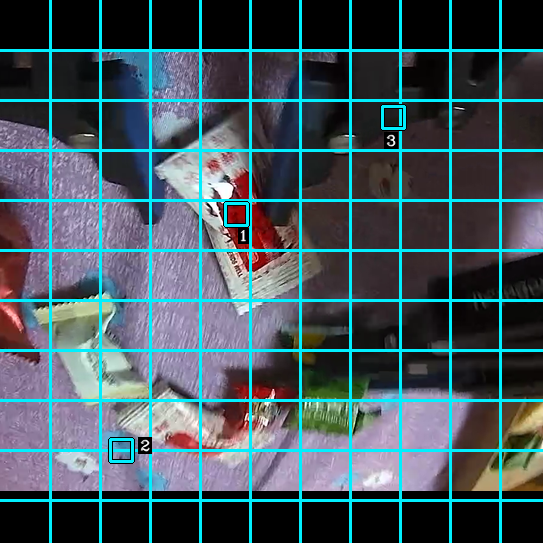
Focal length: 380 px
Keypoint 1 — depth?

129 mm

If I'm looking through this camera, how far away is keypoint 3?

80 mm

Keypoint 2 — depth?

181 mm

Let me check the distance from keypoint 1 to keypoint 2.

150 mm

